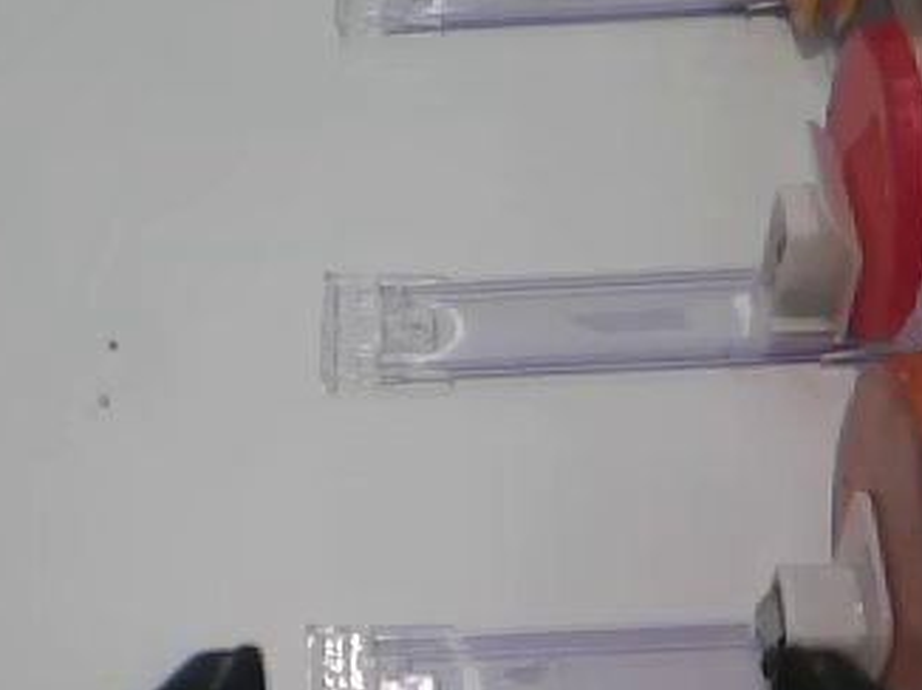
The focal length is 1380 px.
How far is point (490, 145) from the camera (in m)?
0.44
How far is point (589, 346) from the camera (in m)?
0.39
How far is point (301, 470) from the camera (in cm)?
37.2
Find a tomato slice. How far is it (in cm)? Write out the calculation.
Position in the image: (878, 125)
Opposite edges: (867, 25), (901, 329)
Span in pixels = √((901 - 867)² + (329 - 25)²) = 306 px
Actual span ≈ 7.7 cm
Depth = focal length · actual span / span in pixels = 1380 · 7.7 / 306 = 34.7 cm
